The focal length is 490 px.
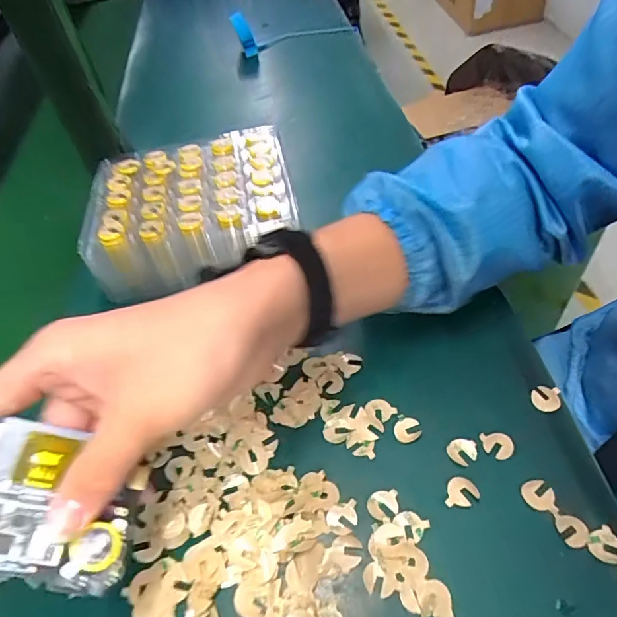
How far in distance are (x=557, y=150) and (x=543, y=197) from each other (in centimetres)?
3.4

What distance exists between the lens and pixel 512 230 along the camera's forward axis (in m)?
0.340

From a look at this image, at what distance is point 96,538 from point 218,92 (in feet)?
2.112

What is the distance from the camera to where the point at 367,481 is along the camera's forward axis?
11.70 inches

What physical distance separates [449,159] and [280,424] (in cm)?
21.5

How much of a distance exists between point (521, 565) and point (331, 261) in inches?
7.56

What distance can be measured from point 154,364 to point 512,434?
8.78 inches

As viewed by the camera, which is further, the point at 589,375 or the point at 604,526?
the point at 589,375

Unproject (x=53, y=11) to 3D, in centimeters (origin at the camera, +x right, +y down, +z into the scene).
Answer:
(-21.6, -25.2, 41.5)

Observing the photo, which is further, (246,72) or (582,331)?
(246,72)

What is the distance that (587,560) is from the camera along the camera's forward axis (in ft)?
0.846

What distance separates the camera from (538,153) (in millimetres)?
317

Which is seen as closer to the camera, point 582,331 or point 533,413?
point 533,413

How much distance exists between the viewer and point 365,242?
11.34 inches

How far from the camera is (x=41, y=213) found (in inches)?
22.64

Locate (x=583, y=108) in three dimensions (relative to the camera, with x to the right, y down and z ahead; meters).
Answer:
(0.163, -0.118, 0.290)

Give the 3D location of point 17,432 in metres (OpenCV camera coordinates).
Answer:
(-0.138, 0.059, 0.233)

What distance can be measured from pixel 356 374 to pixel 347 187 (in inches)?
13.02

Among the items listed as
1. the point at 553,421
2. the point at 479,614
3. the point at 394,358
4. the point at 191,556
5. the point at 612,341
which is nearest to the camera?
the point at 479,614

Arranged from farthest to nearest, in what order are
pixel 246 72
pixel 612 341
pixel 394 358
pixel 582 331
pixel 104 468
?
1. pixel 246 72
2. pixel 582 331
3. pixel 612 341
4. pixel 394 358
5. pixel 104 468

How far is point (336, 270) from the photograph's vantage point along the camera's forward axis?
0.920ft

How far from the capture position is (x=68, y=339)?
0.227 metres

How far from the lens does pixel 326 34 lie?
76.7 centimetres
